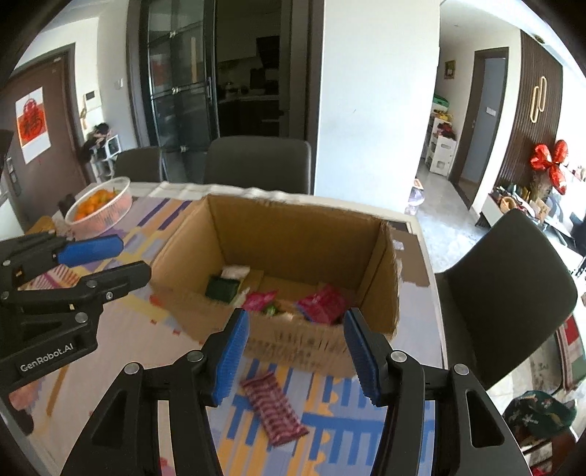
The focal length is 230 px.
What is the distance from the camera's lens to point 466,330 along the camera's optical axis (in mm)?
523

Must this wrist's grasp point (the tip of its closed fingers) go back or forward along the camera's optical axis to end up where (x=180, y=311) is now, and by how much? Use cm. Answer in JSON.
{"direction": "forward", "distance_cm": 7.7}

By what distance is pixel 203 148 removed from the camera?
151.5 centimetres

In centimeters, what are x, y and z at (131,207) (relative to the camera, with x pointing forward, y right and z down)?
(56.0, -51.6, -14.2)

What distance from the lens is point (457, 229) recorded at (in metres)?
1.791

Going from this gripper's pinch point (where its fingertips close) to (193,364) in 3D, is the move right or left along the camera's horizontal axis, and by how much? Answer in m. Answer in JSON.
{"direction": "left", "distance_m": 0.039}

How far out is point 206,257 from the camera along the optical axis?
11.96 inches

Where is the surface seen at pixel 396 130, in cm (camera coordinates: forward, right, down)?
(100.4, 54.2, -65.9)

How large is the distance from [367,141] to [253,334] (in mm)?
1218

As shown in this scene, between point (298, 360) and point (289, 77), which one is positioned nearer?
point (298, 360)

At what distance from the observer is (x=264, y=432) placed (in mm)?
202

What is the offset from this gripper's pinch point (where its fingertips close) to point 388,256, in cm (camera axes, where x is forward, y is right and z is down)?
(8.9, 9.4, -3.2)

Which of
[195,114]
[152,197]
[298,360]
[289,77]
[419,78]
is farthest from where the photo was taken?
[195,114]

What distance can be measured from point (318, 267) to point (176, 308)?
0.201 m

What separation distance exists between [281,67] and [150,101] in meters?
1.106

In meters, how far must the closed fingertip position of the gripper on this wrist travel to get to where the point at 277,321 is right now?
0.037

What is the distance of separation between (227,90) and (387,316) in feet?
13.258

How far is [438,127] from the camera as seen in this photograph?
254.6cm

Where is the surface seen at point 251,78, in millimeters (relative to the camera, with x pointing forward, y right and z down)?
(2744, -707, -2756)

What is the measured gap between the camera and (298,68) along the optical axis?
40.30 inches

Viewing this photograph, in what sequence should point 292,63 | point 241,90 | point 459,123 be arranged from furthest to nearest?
point 241,90 > point 459,123 > point 292,63

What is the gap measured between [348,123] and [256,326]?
3.944 ft

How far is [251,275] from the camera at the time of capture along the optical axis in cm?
35.9

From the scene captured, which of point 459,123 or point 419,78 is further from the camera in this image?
point 459,123

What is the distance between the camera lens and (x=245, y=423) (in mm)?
209

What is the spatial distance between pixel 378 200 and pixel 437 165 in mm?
2309

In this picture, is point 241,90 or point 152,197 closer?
point 152,197
